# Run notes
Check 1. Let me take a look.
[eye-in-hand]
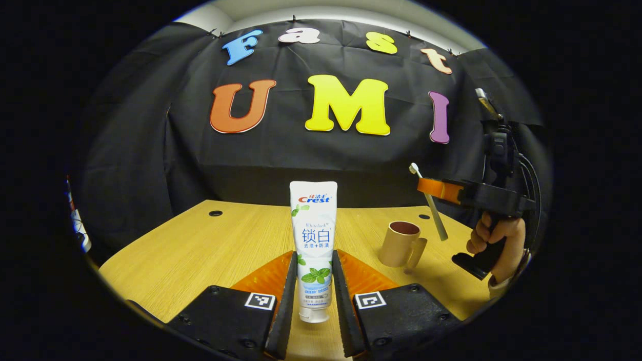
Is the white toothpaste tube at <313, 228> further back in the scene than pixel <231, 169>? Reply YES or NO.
NO

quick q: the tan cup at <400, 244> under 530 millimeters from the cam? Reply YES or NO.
YES

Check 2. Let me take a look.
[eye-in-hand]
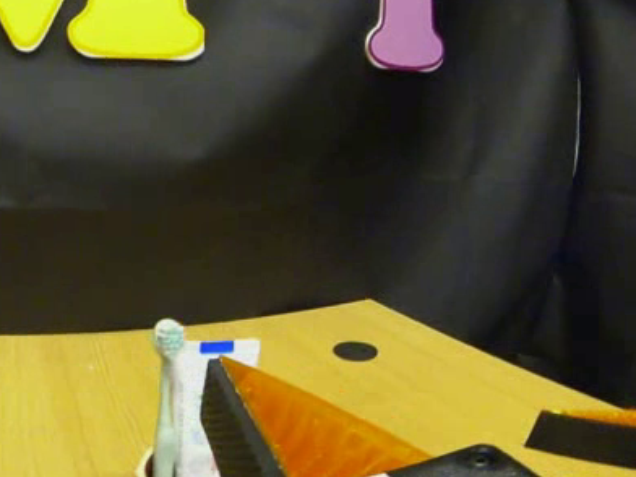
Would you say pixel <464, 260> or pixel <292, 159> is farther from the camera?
pixel <464, 260>

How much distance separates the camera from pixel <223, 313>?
609 millimeters

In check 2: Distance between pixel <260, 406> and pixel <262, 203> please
468 millimeters

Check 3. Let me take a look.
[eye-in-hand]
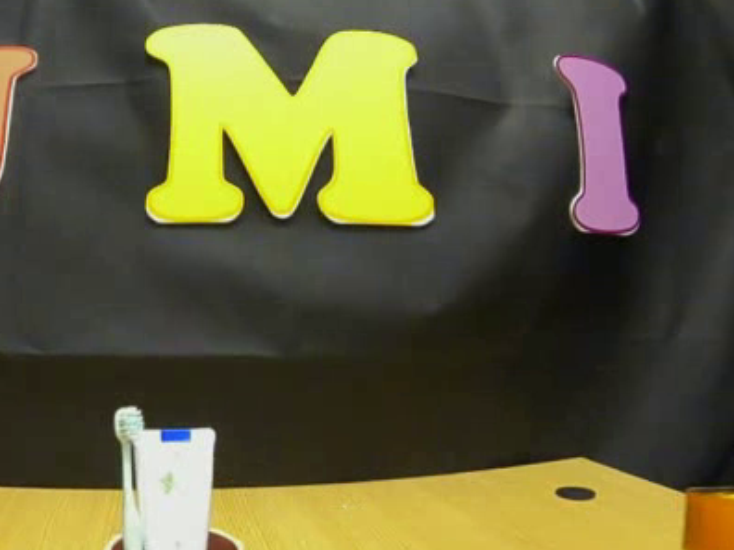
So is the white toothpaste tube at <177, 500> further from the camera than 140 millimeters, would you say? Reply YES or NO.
YES

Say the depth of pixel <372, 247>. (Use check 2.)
690 millimeters

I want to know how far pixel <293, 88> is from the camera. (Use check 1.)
552 millimeters

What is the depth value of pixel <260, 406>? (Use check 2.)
128 millimeters

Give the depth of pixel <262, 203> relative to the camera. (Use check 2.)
584 millimeters

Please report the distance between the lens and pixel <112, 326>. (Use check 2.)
537 millimeters

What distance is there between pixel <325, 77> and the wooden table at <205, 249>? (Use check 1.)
763 millimeters

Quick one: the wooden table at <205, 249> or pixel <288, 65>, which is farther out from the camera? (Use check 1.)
pixel <288, 65>

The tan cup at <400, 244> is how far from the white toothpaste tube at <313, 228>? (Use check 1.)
233 millimeters

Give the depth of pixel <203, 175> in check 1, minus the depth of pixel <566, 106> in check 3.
-250 millimeters

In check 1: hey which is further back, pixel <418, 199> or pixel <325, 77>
pixel <418, 199>

